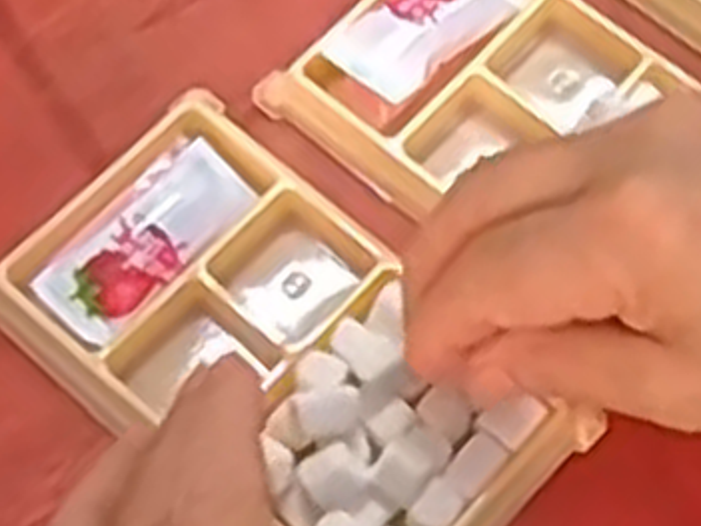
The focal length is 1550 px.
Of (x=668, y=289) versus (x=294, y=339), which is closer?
(x=668, y=289)

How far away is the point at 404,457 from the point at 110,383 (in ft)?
0.238

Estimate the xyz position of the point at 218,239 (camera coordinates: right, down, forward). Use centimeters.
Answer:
(-3.2, -0.6, 38.6)

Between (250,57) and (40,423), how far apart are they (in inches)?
4.38

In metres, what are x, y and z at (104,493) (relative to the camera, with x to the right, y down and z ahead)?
(-0.051, 0.048, 0.328)

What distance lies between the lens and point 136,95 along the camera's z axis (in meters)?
0.414

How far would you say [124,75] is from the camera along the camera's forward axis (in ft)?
1.367

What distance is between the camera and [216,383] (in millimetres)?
331

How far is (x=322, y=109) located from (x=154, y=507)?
5.13 inches

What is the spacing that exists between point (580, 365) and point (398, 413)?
0.200 feet

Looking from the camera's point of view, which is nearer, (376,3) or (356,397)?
(356,397)

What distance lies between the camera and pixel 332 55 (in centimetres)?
40.1

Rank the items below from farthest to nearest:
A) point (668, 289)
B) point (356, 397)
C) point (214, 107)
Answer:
point (214, 107)
point (356, 397)
point (668, 289)

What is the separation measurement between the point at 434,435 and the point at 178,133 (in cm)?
10.4

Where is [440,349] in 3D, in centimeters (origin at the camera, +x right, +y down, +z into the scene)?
(1.9, 1.8, 33.2)

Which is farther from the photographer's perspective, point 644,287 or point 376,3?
point 376,3

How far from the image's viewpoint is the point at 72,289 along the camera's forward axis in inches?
14.97

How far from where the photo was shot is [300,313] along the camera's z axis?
15.07 inches

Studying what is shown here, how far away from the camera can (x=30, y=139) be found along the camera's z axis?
0.410 m

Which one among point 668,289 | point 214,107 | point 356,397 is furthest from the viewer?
point 214,107

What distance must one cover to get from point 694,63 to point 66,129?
0.548 feet

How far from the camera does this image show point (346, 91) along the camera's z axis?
0.398 m

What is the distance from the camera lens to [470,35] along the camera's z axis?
40.5cm
